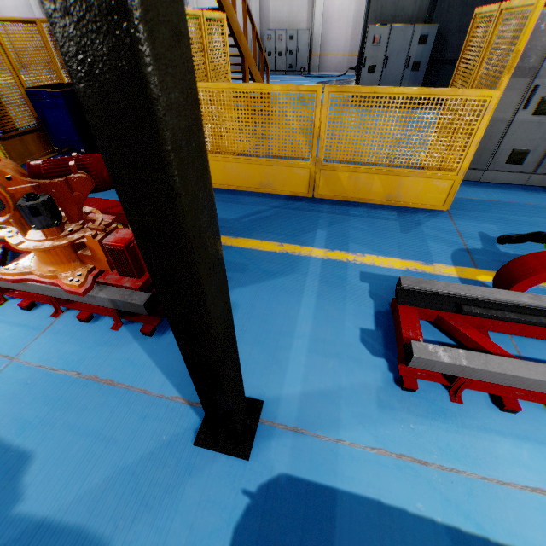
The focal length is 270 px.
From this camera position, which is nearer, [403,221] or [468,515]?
[468,515]

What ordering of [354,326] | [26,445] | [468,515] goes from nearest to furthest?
[468,515]
[26,445]
[354,326]

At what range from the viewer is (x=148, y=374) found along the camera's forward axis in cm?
212

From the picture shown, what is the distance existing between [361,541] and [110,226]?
271 centimetres

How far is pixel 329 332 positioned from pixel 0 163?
9.55 feet

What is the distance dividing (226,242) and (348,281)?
1570 mm

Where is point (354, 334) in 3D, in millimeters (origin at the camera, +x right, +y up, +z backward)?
(713, -541, -2389)

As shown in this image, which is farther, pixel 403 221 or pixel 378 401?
pixel 403 221

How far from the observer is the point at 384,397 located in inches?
77.7

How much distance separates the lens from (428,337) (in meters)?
2.37

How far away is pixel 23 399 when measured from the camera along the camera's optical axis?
198cm

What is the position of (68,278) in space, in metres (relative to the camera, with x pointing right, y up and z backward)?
(-1.65, -0.04, -2.21)

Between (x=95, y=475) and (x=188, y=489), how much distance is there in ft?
1.87

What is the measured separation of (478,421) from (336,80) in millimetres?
17300

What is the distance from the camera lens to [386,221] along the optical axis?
12.6 ft

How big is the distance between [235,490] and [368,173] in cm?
398

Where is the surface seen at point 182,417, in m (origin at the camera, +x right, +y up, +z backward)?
(-0.62, -0.99, -1.88)

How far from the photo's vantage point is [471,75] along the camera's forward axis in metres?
4.18

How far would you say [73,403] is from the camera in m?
1.96

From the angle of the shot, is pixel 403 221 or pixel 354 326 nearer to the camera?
pixel 354 326

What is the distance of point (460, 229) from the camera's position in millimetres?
3660

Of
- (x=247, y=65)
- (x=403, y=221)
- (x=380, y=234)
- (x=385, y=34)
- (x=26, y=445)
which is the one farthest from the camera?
(x=385, y=34)

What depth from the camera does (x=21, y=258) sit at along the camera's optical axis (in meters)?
3.12
